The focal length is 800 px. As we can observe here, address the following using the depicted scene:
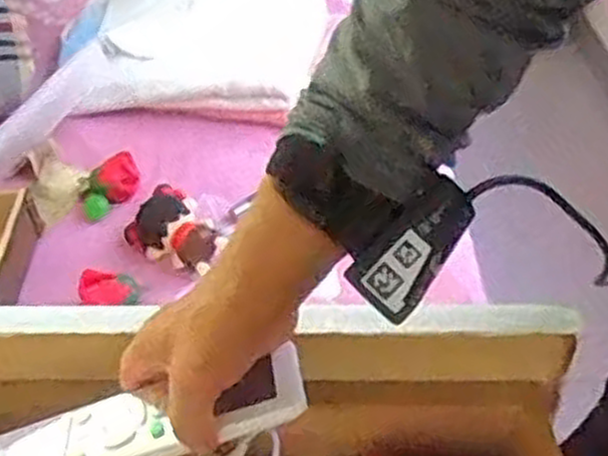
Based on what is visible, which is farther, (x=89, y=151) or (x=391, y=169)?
(x=89, y=151)

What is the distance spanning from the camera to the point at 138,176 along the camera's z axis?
0.76m

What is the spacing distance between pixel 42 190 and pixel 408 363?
1.397 feet

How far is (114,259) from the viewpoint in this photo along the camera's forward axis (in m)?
0.72

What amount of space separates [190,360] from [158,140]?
452mm

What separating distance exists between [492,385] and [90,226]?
0.39 m

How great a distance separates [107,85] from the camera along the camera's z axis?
825mm

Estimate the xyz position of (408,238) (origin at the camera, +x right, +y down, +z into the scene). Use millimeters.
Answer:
(48, 3, 388)

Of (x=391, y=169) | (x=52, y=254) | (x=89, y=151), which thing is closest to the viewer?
(x=391, y=169)

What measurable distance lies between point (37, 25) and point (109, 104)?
237 mm

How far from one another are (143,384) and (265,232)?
12.2 centimetres

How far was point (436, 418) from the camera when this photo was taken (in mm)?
514

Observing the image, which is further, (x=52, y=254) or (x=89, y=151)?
(x=89, y=151)

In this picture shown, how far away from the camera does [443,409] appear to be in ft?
1.68

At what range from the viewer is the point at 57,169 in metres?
0.79

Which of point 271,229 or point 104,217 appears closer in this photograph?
point 271,229

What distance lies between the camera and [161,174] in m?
0.77

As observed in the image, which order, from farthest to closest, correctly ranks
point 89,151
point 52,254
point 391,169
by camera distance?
point 89,151 → point 52,254 → point 391,169

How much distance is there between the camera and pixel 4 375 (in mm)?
510

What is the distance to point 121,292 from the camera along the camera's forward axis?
2.182 ft

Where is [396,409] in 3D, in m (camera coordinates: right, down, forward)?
(0.054, 0.108, 0.516)

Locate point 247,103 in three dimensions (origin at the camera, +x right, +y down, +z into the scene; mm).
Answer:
(-59, -129, 816)

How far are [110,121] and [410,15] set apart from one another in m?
0.54
